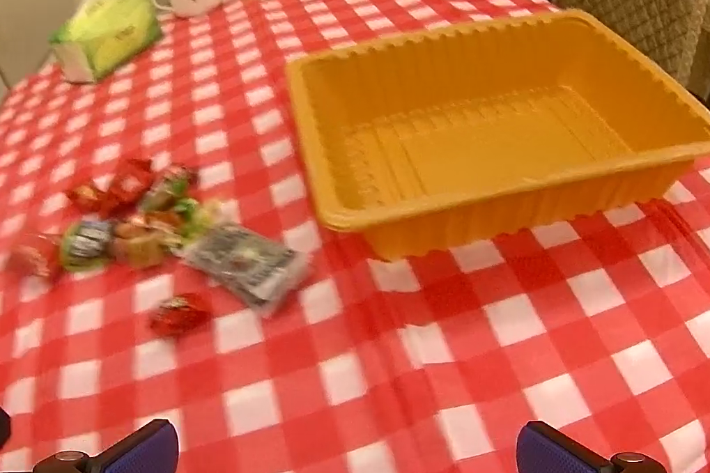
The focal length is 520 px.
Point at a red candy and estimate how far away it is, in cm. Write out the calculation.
Position in the image: (180, 313)
Edges: (151, 327), (206, 302)
Apparent size = sqrt((206 - 151)**2 + (327 - 302)**2) = 60 px
Physical size ~ 3.9 cm
Distance from the camera = focal length * physical size / apparent size = 520 * 3.9 / 60 = 33.8 cm
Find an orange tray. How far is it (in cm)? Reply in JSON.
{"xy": [478, 131], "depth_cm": 39.9}
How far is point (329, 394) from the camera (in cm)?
27.8
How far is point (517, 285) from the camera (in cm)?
30.1
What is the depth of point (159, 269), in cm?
36.2
